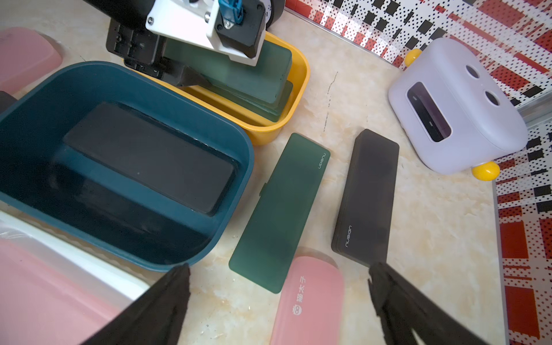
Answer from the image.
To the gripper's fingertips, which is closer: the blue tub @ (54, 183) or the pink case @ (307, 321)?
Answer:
pink case
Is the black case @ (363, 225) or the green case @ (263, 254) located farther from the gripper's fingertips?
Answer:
black case
